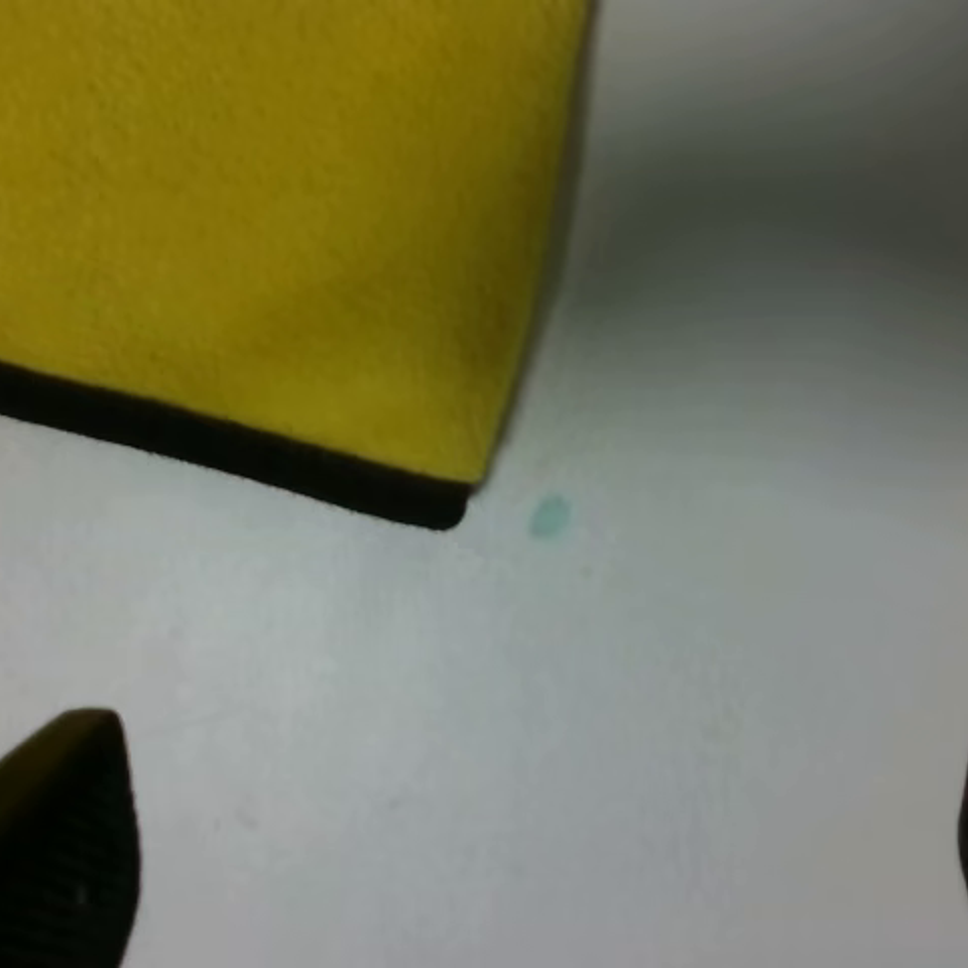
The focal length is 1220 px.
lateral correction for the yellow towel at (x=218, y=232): left
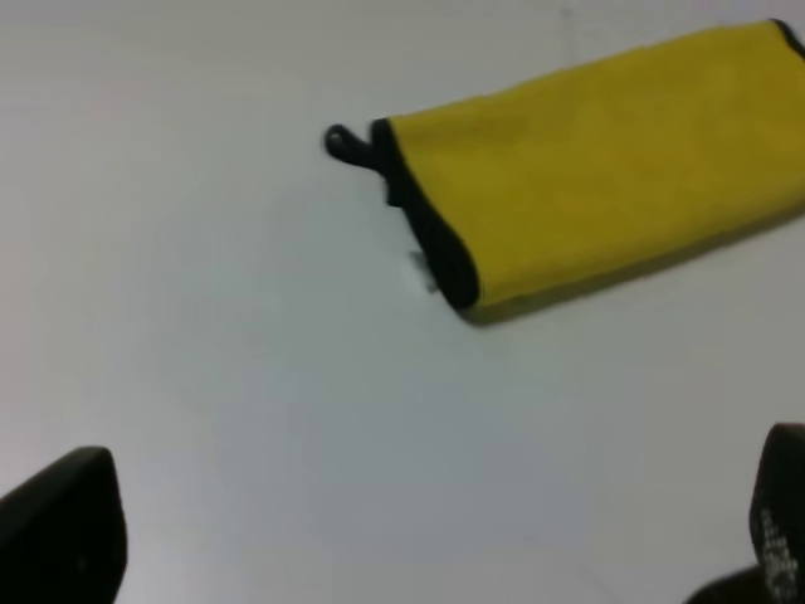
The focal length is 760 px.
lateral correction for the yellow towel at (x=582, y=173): right
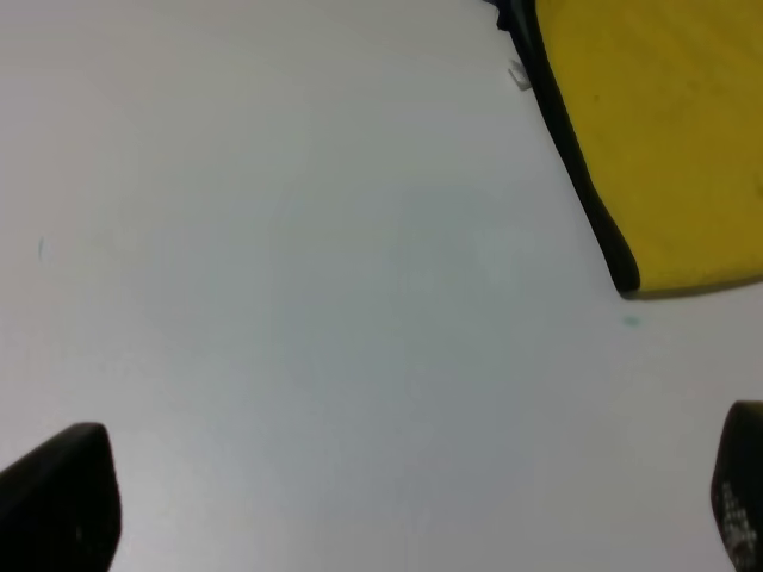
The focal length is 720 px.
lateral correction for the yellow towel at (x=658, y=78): right
